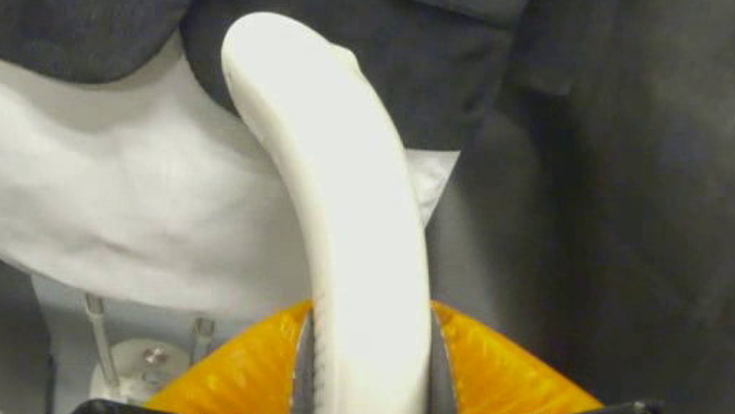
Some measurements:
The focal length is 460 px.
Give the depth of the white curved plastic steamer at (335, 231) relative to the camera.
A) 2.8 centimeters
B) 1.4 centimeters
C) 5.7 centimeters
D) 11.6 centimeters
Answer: D)
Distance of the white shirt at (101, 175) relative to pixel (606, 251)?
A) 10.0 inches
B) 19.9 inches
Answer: B)
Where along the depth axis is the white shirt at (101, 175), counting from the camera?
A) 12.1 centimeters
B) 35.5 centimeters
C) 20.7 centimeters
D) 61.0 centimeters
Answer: C)
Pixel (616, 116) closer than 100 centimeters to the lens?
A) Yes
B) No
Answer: A)
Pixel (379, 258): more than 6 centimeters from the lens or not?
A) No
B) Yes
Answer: B)
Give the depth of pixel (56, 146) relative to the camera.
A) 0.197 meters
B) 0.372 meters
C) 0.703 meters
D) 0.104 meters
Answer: A)
